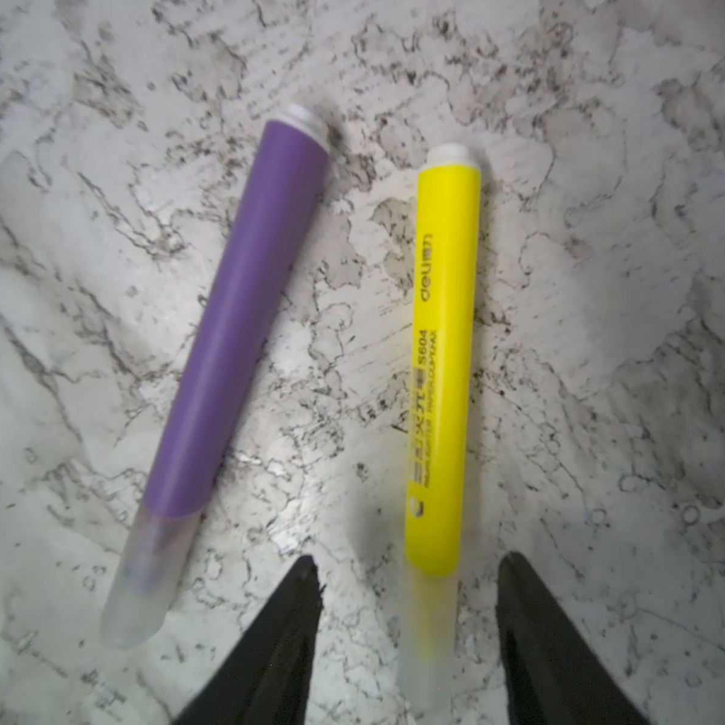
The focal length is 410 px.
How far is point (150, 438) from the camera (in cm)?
11.2
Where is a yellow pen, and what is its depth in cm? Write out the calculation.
Position in the image: (443, 350)
Endpoints: (408, 427), (468, 429)
Size in pixels = sqrt((468 - 408)^2 + (429 - 427)^2) = 60 px
True size ≈ 1.5 cm
Distance from the camera = focal length * true size / size in pixels = 410 * 1.5 / 60 = 10.2 cm
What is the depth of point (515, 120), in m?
0.105
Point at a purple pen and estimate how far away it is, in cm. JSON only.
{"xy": [235, 313], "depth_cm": 9.7}
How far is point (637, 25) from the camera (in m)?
0.103
